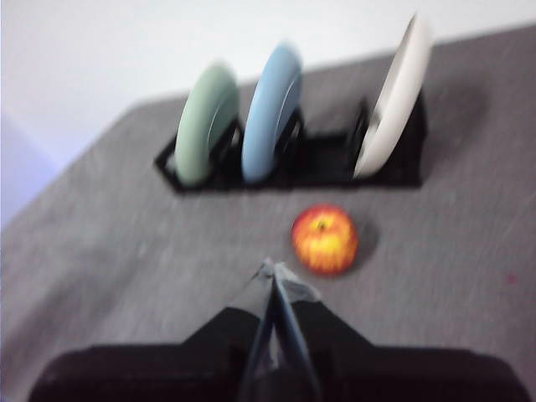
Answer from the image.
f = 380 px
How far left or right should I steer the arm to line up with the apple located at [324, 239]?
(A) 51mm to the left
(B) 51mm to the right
(B)

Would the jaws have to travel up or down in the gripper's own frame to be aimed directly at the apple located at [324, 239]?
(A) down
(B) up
(A)

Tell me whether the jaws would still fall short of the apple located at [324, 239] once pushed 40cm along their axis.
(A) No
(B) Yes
(A)

